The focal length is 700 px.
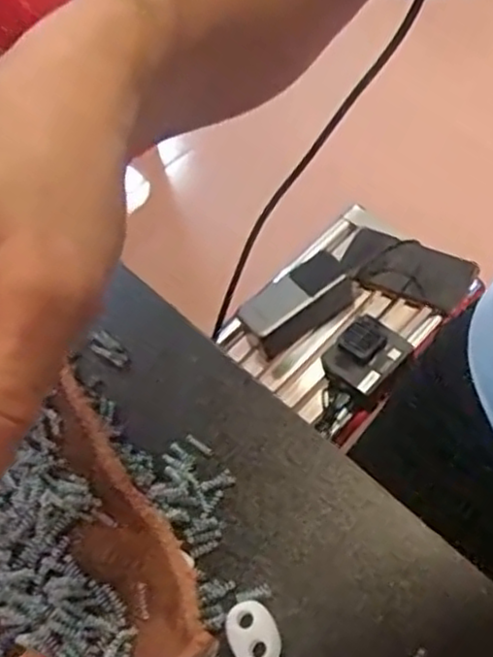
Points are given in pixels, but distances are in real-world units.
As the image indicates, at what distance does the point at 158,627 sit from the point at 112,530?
0.04 meters

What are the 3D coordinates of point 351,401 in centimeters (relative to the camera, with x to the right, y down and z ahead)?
(11.5, 7.9, 73.5)

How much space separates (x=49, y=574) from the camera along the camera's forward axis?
253 mm

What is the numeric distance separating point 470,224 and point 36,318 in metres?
0.68

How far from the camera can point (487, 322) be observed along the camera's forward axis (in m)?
0.43

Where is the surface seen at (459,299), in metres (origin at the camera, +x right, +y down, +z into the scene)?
(0.251, -0.033, 0.789)

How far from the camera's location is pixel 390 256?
0.80 metres

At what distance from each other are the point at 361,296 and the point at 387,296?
3.1 cm

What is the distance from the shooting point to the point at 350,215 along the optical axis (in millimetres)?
755

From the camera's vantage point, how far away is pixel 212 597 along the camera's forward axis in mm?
240

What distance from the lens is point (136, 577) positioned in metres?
0.25

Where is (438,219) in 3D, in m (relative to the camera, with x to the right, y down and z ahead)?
(0.217, -0.120, 0.762)

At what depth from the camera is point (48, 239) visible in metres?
0.17

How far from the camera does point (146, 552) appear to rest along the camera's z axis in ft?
0.82

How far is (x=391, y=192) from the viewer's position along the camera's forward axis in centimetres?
74.9

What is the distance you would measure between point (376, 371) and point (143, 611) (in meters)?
0.51
